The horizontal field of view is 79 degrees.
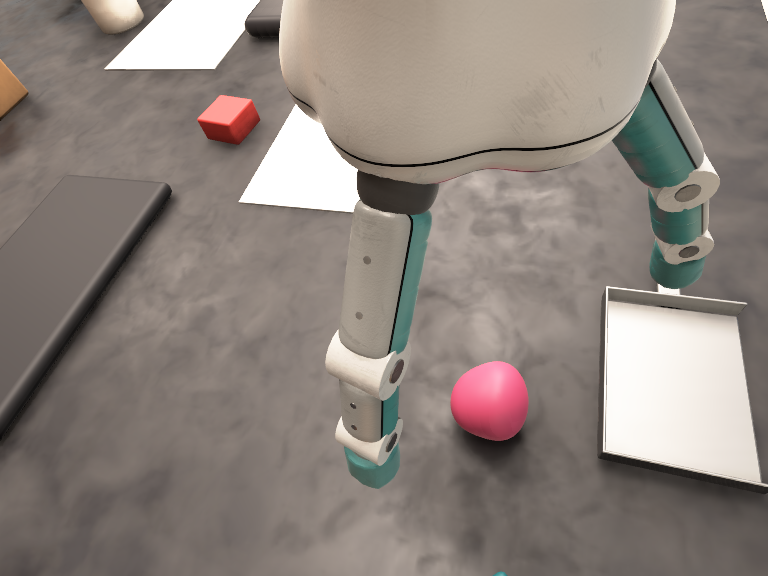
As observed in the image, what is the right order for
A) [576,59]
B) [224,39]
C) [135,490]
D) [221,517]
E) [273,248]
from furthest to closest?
1. [224,39]
2. [273,248]
3. [135,490]
4. [221,517]
5. [576,59]

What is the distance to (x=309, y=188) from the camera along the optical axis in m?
0.48

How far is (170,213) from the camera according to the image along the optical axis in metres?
0.50

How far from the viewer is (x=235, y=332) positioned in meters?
0.40

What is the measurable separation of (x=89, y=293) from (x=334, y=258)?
0.759 feet

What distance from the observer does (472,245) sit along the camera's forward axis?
40.9 cm

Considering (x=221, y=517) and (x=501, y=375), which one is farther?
(x=221, y=517)

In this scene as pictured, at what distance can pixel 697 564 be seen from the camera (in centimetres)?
25.8

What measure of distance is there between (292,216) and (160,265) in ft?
0.45

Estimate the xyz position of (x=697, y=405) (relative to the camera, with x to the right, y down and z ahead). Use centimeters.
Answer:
(20.4, 7.6, 30.2)

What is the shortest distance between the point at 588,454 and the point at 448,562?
4.37 inches

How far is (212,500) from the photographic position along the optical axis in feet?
1.05

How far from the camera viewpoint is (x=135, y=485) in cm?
33.6

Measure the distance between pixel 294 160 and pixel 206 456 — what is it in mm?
317

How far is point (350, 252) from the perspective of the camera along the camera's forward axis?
113 millimetres

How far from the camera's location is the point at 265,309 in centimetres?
40.7

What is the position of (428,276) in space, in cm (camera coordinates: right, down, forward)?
(3.8, -1.0, 39.8)

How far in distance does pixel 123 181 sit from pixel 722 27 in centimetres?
69.7

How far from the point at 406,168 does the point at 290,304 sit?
326 millimetres

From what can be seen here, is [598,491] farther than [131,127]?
No

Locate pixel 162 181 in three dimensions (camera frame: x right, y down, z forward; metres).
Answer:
(-0.255, -0.123, 0.535)

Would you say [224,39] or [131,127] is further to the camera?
[224,39]

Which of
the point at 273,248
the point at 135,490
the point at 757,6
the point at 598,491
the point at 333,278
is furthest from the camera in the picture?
the point at 757,6
